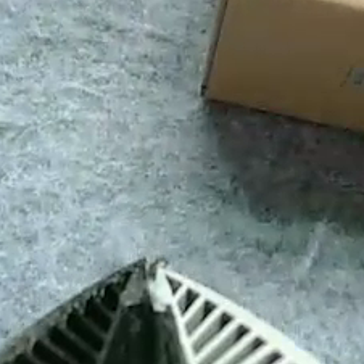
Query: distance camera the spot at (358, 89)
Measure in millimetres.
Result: 179 millimeters
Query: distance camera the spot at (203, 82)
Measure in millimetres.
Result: 194 millimeters
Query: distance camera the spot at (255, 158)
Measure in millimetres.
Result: 192 millimeters
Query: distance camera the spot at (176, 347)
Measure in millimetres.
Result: 109 millimeters
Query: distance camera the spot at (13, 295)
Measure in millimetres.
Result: 170 millimeters
